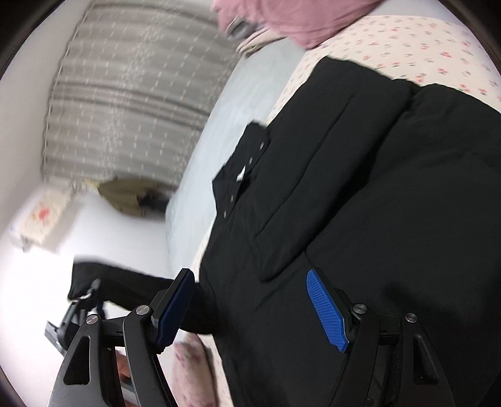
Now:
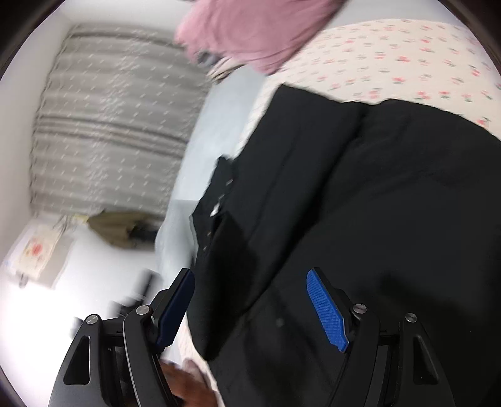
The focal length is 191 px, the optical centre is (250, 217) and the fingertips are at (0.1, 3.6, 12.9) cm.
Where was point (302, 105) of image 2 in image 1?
[351, 75]
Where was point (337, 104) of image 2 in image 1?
[388, 79]
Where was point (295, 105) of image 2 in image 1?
[343, 74]
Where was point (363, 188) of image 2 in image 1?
[414, 156]
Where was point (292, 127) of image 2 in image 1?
[340, 93]
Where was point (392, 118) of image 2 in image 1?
[439, 98]
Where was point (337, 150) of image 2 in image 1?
[389, 118]
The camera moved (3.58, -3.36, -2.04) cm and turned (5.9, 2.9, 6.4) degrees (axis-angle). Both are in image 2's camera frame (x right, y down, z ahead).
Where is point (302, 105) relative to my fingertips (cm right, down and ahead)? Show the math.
Same point in image 1: (351, 75)
Lens distortion: too large to triangulate
Estimated depth ≈ 22.8 cm
Right of the camera ≈ 7.3 cm
Down from the camera ≈ -15.8 cm
Offset = (right, down, depth) - fingertips = (7.3, -15.8, 22.8) - (0.1, 3.6, 12.9) = (7.2, -19.4, 9.9) cm
Between the fingers? no
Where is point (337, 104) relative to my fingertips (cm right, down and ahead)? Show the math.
Same point in image 1: (388, 79)
Lens distortion: too large to triangulate
Estimated depth ≈ 18.1 cm
Right of the camera ≈ 10.3 cm
Down from the camera ≈ -13.5 cm
Offset = (right, down, depth) - fingertips = (10.3, -13.5, 18.1) - (0.1, 3.6, 12.9) = (10.2, -17.1, 5.2) cm
Between the fingers? no
